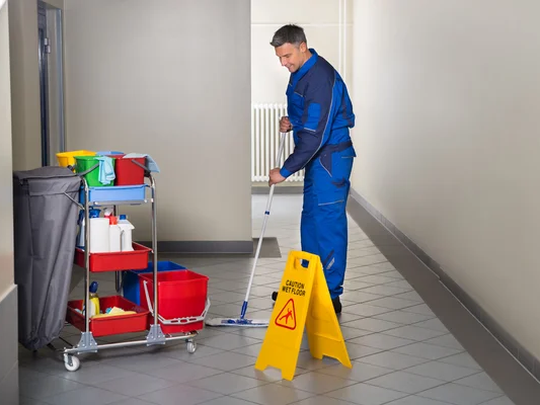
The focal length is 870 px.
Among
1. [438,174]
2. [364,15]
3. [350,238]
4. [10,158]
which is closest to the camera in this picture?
[10,158]

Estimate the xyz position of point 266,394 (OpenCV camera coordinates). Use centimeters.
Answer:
(-1, 73, 332)

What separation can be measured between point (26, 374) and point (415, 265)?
3063 mm

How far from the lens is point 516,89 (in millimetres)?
3765

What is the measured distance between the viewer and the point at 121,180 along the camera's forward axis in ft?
12.3

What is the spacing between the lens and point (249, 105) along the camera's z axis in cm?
626

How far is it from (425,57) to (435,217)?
1.13 m

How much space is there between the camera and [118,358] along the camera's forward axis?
151 inches

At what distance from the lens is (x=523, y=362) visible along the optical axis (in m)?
3.62

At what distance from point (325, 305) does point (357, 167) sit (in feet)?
20.4

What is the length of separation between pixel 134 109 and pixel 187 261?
115cm

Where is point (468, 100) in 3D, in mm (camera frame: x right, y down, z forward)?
(1053, -540, 4632)

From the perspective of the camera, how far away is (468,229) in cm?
460

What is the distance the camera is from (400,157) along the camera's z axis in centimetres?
691

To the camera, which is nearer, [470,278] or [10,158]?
[10,158]

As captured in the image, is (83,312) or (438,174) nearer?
(83,312)

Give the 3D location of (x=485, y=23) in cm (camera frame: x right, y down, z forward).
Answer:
(106, -88, 430)

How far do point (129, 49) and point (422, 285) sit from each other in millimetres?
2640

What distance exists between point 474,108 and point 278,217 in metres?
4.28

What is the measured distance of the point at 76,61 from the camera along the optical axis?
6127 mm

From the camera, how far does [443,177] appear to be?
17.3 ft

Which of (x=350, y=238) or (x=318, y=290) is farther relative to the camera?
(x=350, y=238)

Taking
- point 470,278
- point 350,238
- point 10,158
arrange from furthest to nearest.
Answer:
point 350,238
point 470,278
point 10,158
